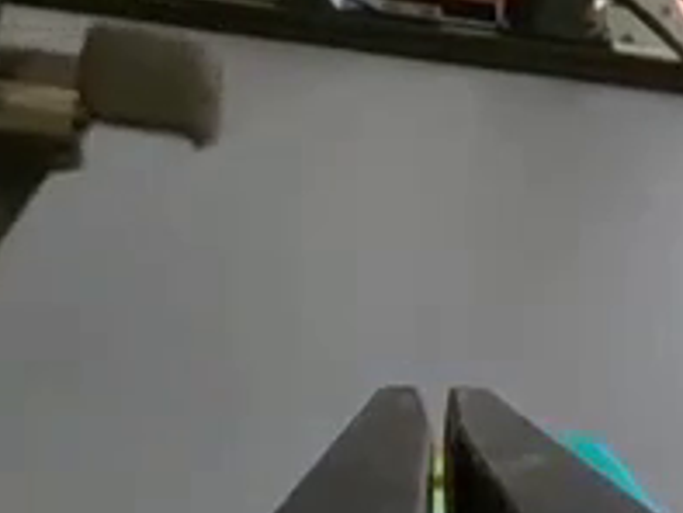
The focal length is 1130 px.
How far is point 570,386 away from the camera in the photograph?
16.96 inches

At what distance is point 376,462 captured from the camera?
8.6 cm

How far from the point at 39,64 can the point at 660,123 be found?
0.401 metres

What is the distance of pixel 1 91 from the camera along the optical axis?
301mm

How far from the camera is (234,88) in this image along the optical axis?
2.001ft

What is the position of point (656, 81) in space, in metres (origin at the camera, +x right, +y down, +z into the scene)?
(0.183, -0.101, 0.651)

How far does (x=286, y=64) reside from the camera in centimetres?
63.8

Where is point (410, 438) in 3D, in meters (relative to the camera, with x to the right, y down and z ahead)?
(0.006, 0.015, 0.091)

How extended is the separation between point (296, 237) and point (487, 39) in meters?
0.220

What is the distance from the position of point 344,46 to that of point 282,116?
0.311 ft

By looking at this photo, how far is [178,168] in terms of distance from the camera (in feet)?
1.763

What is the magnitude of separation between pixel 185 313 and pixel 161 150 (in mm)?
127

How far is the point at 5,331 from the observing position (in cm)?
43.1

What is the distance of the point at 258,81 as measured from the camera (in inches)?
24.38

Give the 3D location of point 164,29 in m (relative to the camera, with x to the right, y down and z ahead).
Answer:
(-0.105, -0.134, 0.670)

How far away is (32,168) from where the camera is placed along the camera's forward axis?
0.316m

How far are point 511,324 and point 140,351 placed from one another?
149mm
